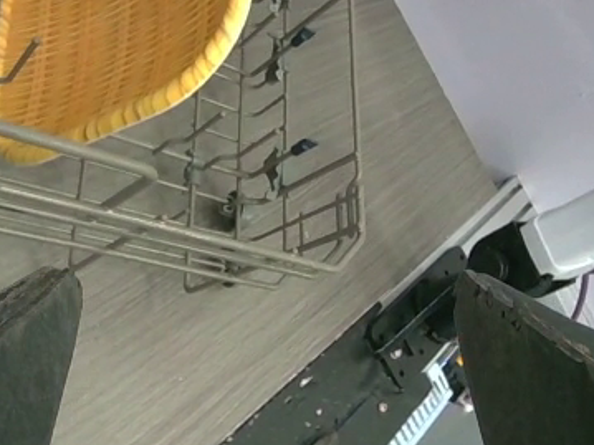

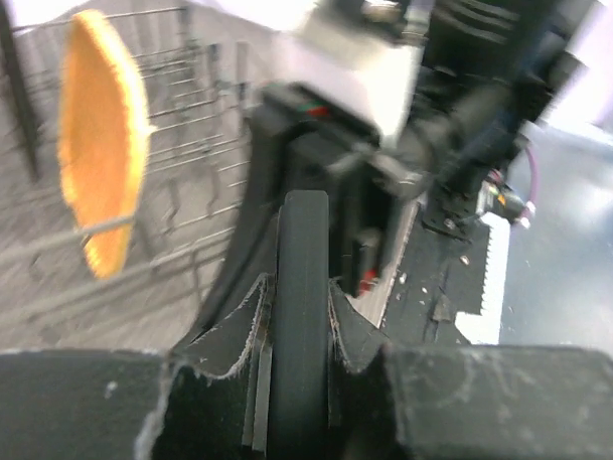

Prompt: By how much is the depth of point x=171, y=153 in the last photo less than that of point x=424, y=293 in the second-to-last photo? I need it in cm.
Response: 14.3 cm

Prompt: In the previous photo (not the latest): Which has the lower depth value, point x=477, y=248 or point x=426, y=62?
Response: point x=477, y=248

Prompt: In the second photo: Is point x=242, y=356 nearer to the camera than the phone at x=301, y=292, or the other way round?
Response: point x=242, y=356

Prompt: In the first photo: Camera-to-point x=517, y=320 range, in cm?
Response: 11.3 cm

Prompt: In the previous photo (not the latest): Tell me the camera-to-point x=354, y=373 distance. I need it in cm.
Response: 60.2 cm

